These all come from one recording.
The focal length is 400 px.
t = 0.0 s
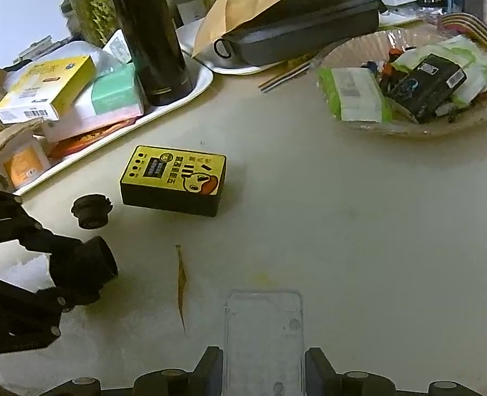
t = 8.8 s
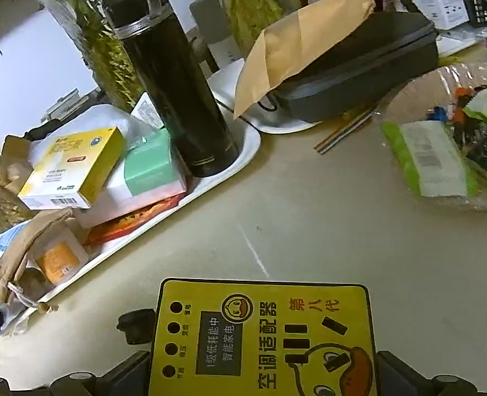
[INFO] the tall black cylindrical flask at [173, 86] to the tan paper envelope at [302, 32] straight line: 0.148 m
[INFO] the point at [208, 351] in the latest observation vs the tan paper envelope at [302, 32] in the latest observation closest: The point at [208, 351] in the latest observation
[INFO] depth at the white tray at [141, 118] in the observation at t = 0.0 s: 0.485 m
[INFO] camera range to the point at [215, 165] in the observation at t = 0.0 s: 0.360 m
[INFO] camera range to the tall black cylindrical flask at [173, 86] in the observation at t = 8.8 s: 0.408 m
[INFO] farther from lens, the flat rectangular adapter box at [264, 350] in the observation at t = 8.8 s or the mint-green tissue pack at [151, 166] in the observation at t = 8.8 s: The mint-green tissue pack
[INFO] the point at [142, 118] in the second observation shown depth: 0.494 m
